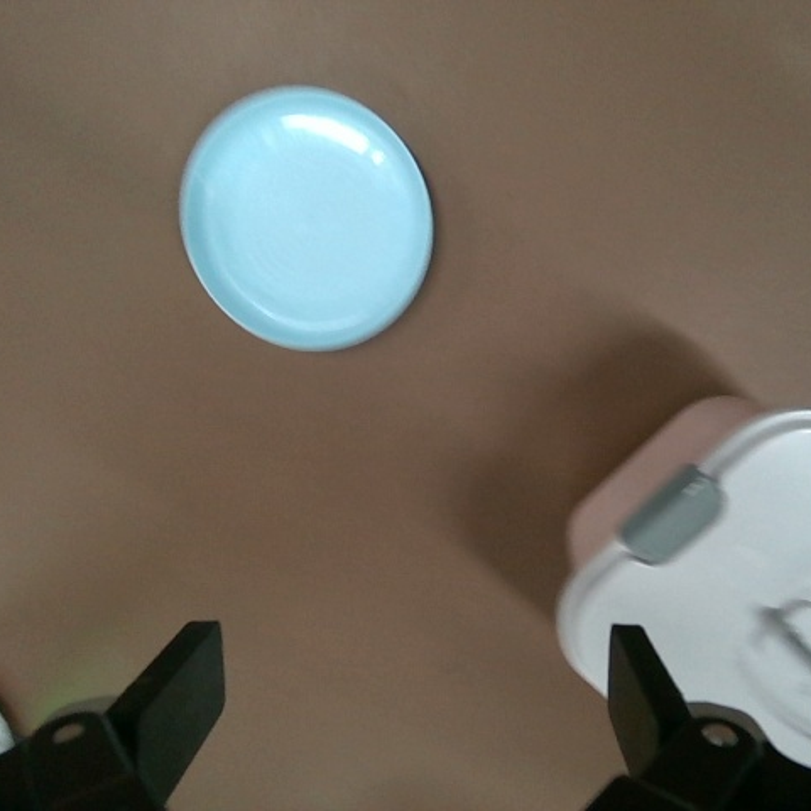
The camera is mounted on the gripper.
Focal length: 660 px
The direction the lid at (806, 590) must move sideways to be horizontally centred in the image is left.
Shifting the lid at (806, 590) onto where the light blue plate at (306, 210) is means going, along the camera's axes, 13.2 inches to the left, 10.5 inches up and 3.2 inches forward.
